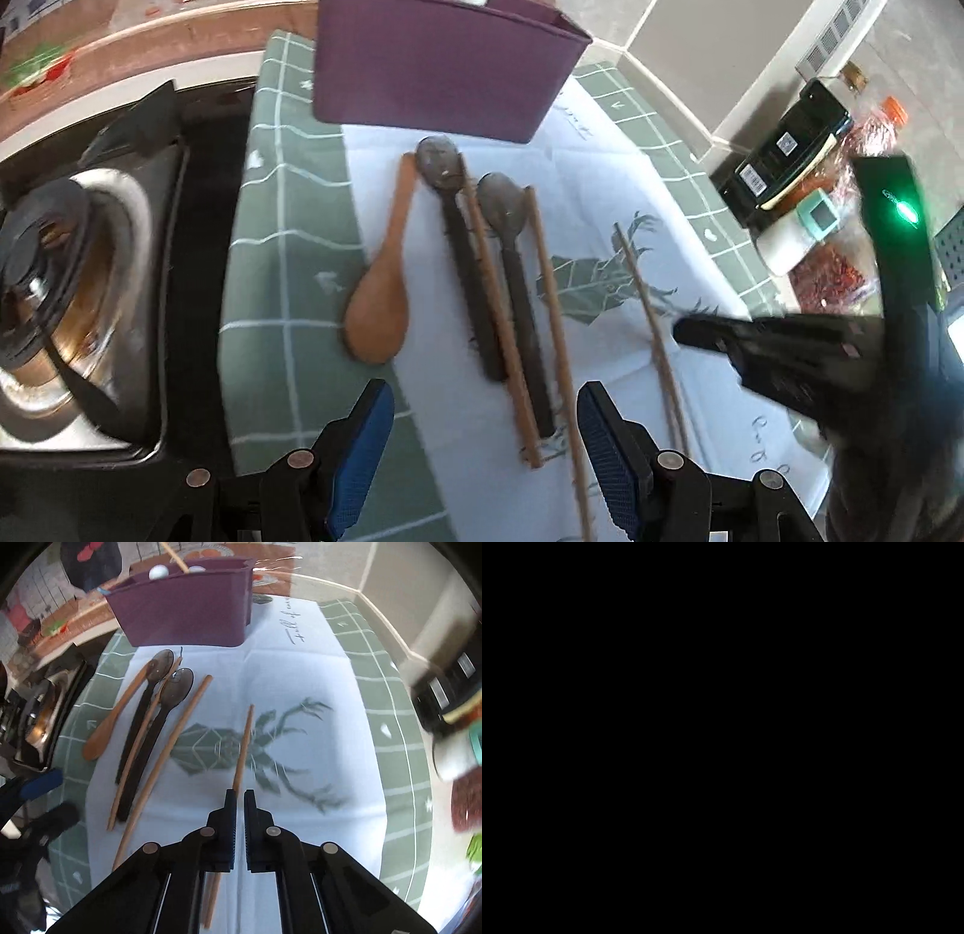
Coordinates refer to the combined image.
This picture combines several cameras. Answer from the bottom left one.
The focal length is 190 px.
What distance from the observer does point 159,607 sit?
0.153 metres

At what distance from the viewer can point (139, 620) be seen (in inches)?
6.74

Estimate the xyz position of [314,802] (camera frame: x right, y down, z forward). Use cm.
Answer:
(6.2, 4.6, 14.0)

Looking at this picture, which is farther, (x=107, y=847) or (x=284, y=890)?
(x=107, y=847)

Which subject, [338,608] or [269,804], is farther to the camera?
[338,608]

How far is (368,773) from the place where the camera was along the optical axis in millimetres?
147

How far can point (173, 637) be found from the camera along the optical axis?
0.658 ft

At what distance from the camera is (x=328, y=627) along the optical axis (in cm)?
22.7

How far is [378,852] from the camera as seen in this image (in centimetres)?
11.7

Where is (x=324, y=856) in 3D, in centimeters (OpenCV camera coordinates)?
(3.5, 4.5, 6.0)

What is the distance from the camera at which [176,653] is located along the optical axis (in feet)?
0.676

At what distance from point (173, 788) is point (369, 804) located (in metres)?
0.178

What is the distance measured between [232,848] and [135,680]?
0.212 m

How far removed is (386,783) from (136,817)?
23.8 cm

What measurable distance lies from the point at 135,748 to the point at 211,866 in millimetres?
134

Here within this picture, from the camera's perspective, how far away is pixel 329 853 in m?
0.061

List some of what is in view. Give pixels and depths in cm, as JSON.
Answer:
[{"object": "white deer-print cloth", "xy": [301, 677], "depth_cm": 18.8}, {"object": "purple plastic holder", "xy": [187, 615], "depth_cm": 16.5}]

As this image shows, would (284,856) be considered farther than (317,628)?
No
